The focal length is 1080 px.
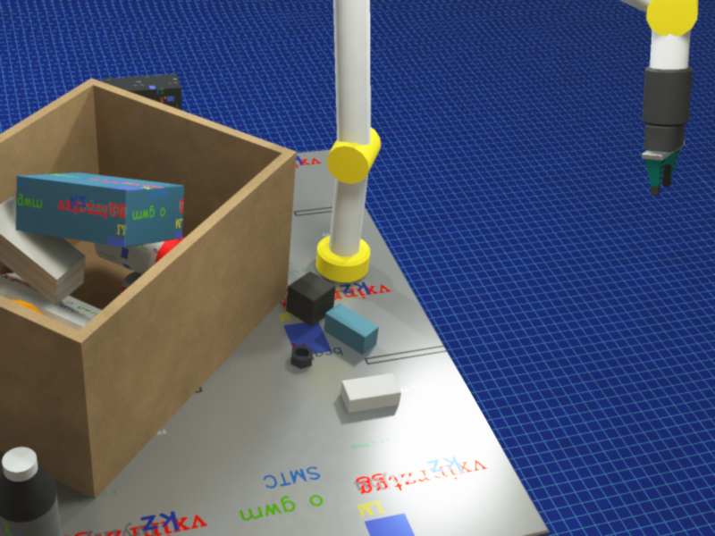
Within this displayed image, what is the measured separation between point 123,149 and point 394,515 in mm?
593

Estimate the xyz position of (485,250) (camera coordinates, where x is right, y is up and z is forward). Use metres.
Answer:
(0.342, 0.046, 2.873)

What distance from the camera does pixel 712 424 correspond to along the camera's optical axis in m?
2.432

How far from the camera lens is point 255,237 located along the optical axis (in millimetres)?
1258

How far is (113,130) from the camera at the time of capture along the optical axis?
1.384 meters

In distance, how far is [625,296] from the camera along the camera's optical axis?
9.099 ft

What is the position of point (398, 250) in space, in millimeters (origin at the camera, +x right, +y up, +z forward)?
(107, 46, 2837)

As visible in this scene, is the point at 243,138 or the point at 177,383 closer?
the point at 177,383

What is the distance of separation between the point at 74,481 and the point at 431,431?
0.400 metres

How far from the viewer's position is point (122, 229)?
112.5cm

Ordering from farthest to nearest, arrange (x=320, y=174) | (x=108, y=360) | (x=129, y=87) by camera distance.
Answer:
(x=320, y=174)
(x=129, y=87)
(x=108, y=360)

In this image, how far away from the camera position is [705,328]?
2701 millimetres

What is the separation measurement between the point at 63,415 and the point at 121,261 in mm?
274

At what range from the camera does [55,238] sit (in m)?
1.202

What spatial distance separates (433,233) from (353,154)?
5.262 ft

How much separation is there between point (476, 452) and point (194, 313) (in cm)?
35.5

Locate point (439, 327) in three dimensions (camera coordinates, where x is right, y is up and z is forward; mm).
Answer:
(198, -144, 2609)

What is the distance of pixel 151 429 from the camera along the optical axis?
1187 millimetres

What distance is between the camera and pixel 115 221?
3.701 ft

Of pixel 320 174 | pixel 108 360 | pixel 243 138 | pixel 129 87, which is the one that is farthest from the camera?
pixel 320 174

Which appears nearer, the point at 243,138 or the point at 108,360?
the point at 108,360

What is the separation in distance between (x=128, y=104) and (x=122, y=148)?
0.070m
